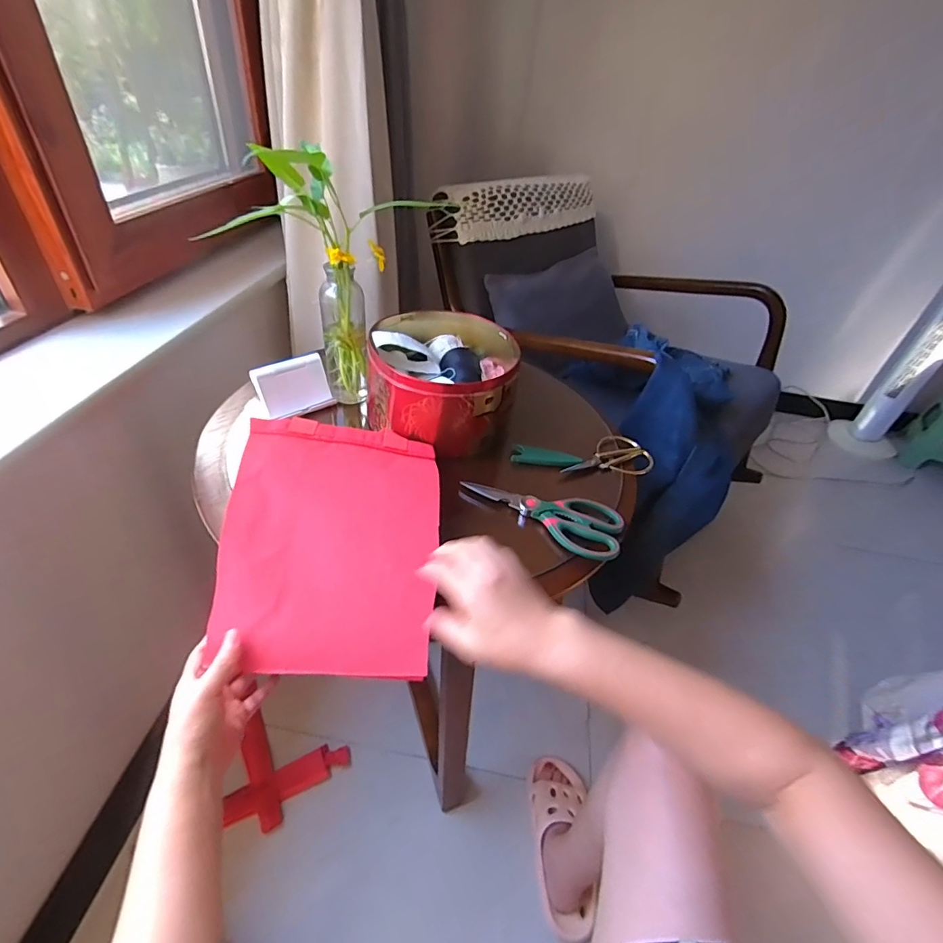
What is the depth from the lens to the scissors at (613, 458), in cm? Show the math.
Edges: (562, 469), (651, 470)
Physical size across the line of sight ≈ 12.4 cm
Size in the image = sqrt((651 - 562)^2 + (470 - 469)^2) = 89 px
Focal length ≈ 480 px
Depth = focal length * physical size / size in the image = 480 * 12.4 / 89 = 66.9 cm
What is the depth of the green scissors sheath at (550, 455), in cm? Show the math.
Edges: (511, 452), (582, 462)
Physical size across the line of sight ≈ 9.8 cm
Size in the image = sqrt((582 - 511)^2 + (462 - 452)^2) = 72 px
Depth = focal length * physical size / size in the image = 480 * 9.8 / 72 = 65.3 cm
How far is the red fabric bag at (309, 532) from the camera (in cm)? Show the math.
Edges: (316, 420), (316, 675)
Physical size across the line of sight ≈ 26.4 cm
Size in the image = 675 - 420 = 255 px
Depth = focal length * physical size / size in the image = 480 * 26.4 / 255 = 49.7 cm
